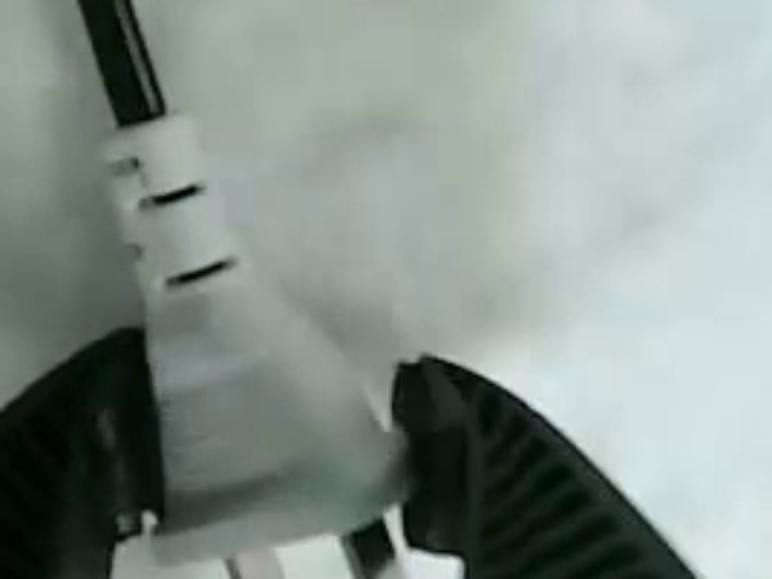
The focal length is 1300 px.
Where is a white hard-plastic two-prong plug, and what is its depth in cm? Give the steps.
Position in the image: (277, 447)
Endpoints: (160, 415), (363, 389)
Span in the image = √((363 − 160)² + (415 − 389)²) = 205 px
Physical span ≈ 2.0 cm
Depth = focal length × physical span / span in the image = 1300 × 2.0 / 205 = 12.7 cm
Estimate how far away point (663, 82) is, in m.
0.15
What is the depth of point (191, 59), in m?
0.14
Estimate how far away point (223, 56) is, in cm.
14.4
